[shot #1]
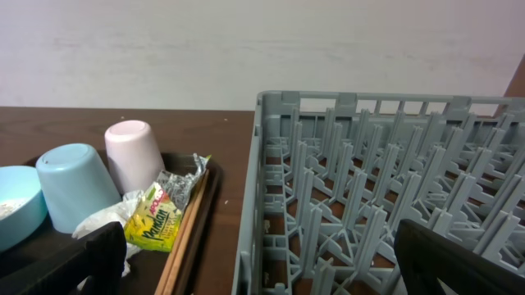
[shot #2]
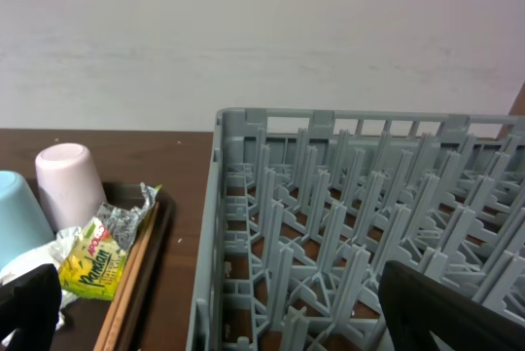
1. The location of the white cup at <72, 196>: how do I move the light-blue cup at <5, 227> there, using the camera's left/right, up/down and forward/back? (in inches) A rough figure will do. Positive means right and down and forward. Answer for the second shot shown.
1, -1, 2
